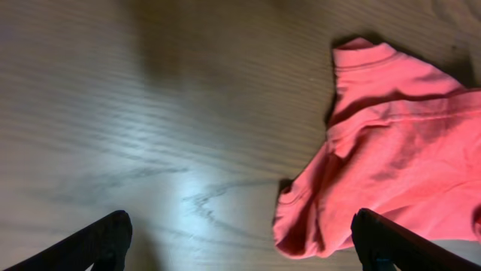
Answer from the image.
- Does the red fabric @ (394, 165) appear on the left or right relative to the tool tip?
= right
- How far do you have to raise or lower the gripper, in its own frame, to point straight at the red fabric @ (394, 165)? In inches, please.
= down 1.7
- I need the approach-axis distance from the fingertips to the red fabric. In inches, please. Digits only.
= 4.2
